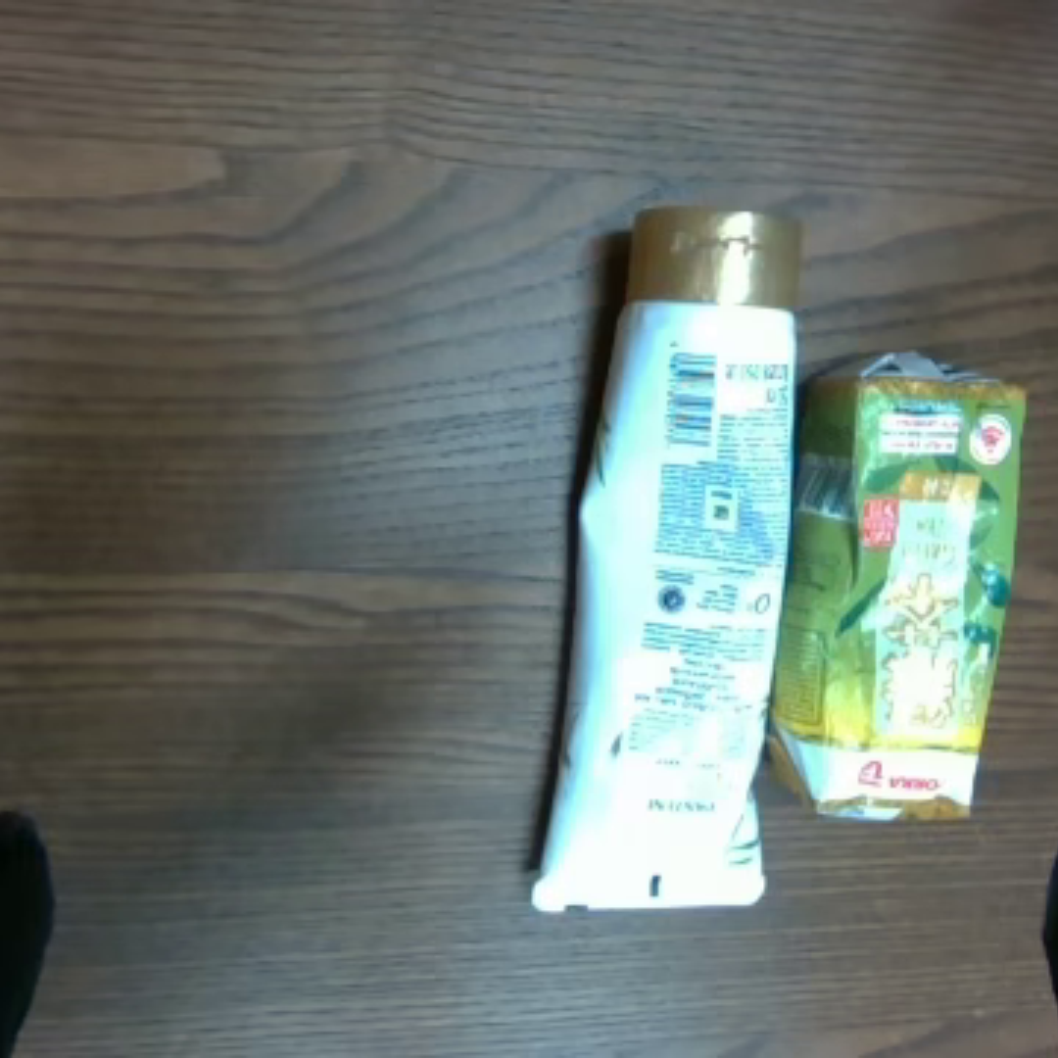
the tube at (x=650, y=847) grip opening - 6cm.
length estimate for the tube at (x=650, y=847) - 20cm.
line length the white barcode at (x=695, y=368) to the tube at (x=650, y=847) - 14cm.
